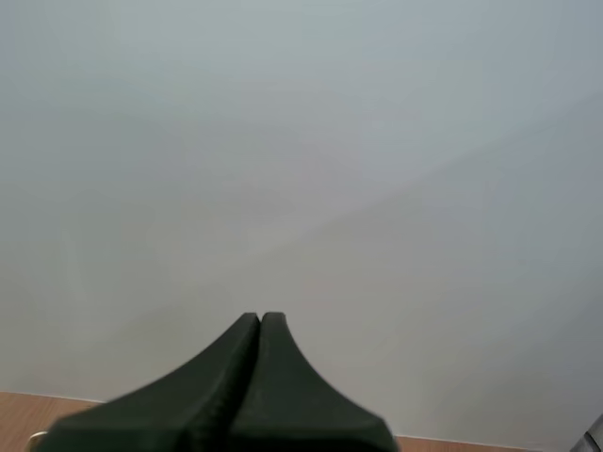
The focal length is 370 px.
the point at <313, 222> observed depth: 34.5 cm.
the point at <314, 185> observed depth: 32.5 cm.
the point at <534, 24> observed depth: 25.1 cm.
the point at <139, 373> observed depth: 48.6 cm.
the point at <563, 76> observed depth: 26.7 cm.
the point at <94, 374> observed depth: 49.4 cm.
